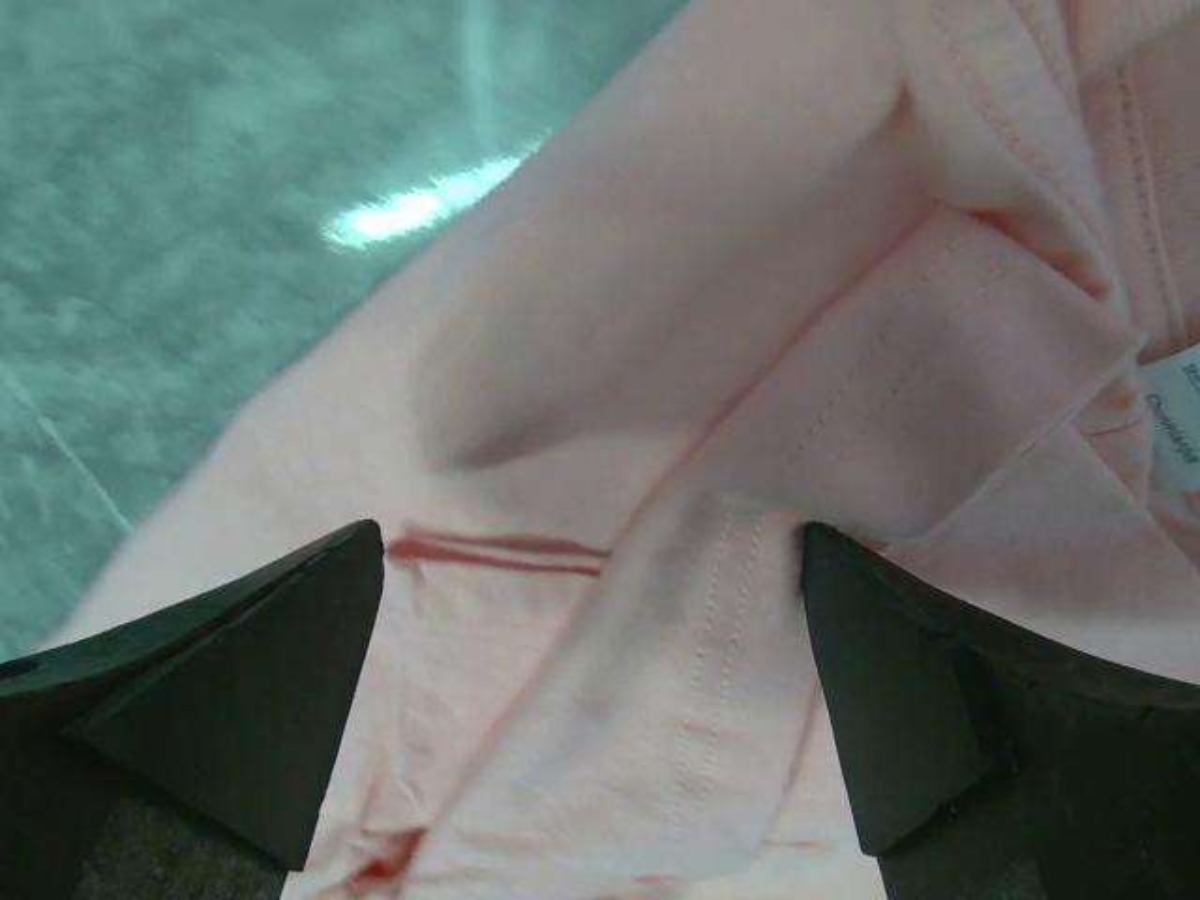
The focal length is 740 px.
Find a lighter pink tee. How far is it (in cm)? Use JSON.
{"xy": [852, 263], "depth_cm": 13.5}
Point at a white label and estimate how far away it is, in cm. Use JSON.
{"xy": [1169, 379], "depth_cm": 12.1}
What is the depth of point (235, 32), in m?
0.139
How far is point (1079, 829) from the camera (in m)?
0.061
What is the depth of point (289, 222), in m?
0.155
